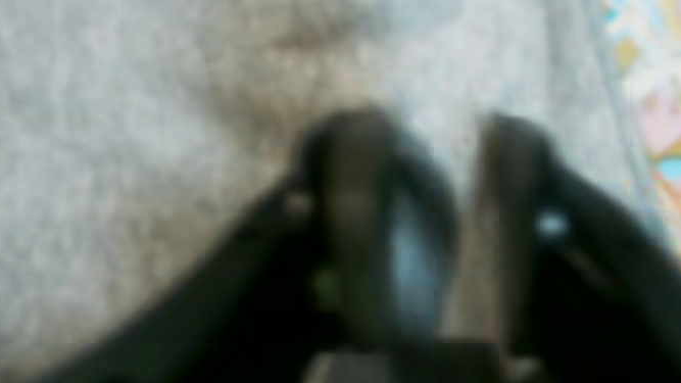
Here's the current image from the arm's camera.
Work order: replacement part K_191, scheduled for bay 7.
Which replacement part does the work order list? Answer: The work order lists replacement part K_191.
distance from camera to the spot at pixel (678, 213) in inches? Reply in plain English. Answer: The camera is 4.2 inches from the spot at pixel (678, 213).
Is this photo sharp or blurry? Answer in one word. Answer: Blurry
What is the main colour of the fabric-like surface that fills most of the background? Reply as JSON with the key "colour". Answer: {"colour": "grey"}
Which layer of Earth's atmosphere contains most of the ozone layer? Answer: The stratosphere
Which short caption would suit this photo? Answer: Dark gripper fingers over a fabric-like surface
